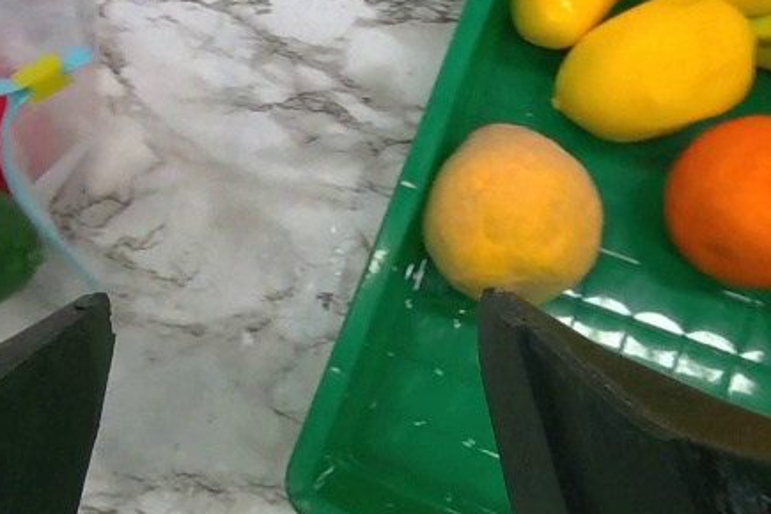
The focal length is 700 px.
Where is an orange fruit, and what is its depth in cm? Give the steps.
Pixel: (766, 202)
Opposite edges: (765, 116), (765, 288)
Size in pixels = 288 - 116 = 172 px
Physical size ~ 7.2 cm
Depth = focal length * physical size / size in pixels = 700 * 7.2 / 172 = 29.3 cm
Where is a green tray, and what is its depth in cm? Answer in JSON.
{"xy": [396, 468], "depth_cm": 33.6}
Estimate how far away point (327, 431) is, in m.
0.286
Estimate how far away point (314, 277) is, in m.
0.361
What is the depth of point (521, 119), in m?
0.359
